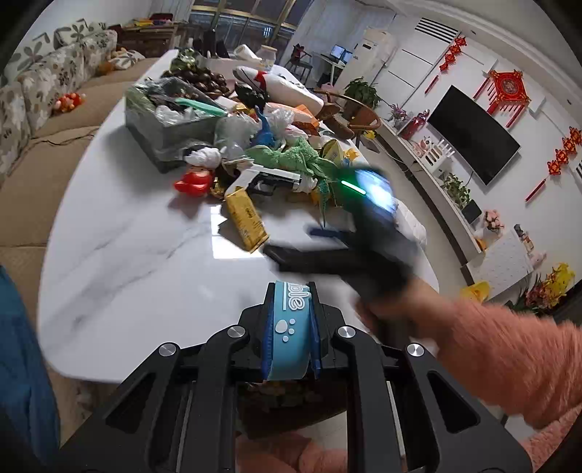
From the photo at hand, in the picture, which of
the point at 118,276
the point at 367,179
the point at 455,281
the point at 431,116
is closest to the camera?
the point at 367,179

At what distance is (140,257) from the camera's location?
0.25 meters

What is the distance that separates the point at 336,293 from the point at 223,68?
0.79 metres

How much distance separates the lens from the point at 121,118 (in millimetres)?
374

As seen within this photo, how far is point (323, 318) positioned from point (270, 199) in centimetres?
33.8

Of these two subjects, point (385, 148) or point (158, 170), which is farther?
point (385, 148)

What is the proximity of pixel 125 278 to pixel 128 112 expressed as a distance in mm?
354

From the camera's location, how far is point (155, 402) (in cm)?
4.1

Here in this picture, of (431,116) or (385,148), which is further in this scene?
(385,148)

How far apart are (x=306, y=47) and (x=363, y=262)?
5.38 metres

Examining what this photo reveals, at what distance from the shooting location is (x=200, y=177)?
0.31m

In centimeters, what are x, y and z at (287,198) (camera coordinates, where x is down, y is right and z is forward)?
(-7.3, -1.1, 42.4)

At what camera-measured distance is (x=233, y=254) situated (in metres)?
0.31

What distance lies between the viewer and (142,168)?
0.33 m

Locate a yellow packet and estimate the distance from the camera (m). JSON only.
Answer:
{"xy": [246, 218], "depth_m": 0.320}

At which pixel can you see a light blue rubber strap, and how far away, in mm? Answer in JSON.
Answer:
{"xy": [289, 328], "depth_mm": 91}

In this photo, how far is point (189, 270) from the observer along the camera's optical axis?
0.27 m

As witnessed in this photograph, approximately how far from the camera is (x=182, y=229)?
0.30 meters

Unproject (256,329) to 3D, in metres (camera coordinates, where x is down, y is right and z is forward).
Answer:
(0.036, -0.014, 0.082)

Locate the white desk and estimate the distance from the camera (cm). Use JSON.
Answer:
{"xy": [146, 262], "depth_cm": 24.9}
